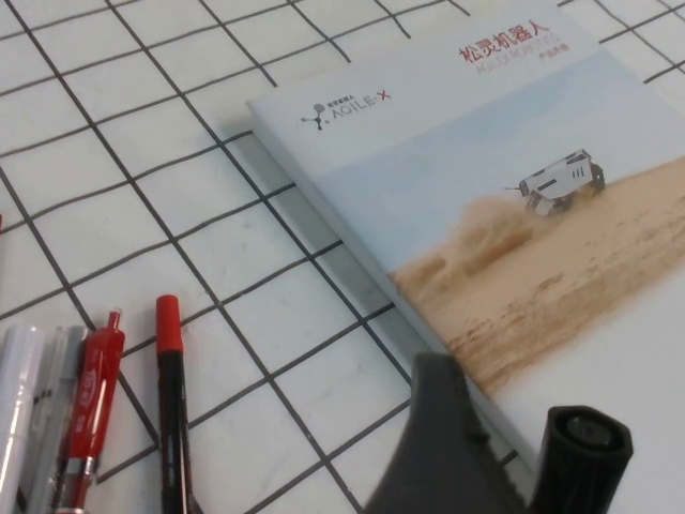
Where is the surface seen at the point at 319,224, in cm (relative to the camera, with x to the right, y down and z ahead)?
(-0.8, -2.0, 30.4)

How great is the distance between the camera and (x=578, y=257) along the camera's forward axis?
0.966 feet

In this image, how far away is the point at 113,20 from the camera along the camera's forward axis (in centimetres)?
36.1

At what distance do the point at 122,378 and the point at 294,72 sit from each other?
19.5cm

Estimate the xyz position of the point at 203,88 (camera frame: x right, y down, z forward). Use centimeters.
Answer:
(-6.9, -9.4, 34.3)

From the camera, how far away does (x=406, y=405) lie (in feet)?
0.85

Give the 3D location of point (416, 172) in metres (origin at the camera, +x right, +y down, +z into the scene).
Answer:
(0.039, -0.044, 0.309)

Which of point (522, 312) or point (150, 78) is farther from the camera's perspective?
point (150, 78)

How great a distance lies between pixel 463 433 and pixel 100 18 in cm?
35.4

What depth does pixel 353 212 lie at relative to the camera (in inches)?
11.43

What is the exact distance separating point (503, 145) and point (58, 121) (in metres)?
0.22

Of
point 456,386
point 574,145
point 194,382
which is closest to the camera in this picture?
point 456,386

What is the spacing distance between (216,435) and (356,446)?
0.05 m

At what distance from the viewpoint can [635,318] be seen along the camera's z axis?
0.922ft

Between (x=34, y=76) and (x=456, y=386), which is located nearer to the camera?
(x=456, y=386)

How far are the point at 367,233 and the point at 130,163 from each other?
119 mm

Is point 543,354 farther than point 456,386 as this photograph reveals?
Yes

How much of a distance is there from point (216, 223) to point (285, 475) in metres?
0.12

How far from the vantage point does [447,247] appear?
28.7cm

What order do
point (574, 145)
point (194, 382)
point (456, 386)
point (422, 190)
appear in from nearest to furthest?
point (456, 386)
point (194, 382)
point (422, 190)
point (574, 145)

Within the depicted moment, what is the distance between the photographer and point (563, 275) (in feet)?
0.94

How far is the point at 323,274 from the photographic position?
0.948 ft

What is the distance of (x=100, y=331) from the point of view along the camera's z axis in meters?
0.25
